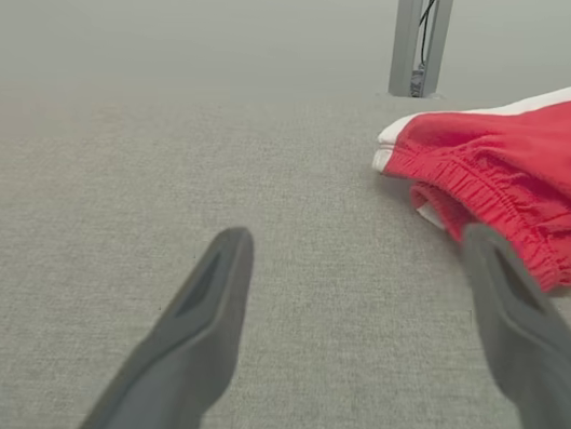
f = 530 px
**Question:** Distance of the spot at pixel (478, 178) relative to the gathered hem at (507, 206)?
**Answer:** 1.9 centimetres

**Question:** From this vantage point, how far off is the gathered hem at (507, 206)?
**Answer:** 22.4 centimetres

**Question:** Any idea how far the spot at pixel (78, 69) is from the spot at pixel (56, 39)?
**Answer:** 4.7 centimetres

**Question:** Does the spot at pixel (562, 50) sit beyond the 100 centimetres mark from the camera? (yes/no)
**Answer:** no

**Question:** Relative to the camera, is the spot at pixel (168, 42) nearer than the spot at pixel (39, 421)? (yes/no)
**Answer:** no

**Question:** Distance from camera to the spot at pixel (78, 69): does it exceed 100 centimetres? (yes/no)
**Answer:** no

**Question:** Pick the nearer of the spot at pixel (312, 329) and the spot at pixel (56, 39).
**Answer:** the spot at pixel (312, 329)

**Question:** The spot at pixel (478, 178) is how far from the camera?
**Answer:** 23.4 centimetres

